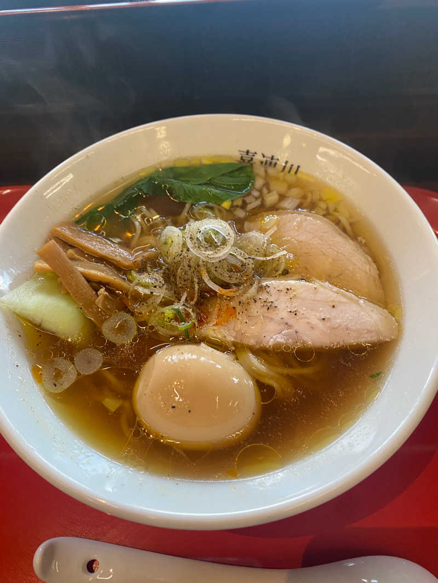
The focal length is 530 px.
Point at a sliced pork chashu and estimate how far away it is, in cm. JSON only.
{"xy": [304, 318], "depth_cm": 22.9}
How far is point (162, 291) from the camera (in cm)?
22.7
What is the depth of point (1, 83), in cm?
30.9
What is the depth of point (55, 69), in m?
0.307
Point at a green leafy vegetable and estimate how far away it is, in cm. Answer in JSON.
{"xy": [177, 188], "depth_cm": 26.7}
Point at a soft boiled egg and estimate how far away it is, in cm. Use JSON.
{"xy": [197, 397], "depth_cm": 19.9}
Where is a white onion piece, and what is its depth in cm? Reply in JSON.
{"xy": [201, 234], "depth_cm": 23.5}
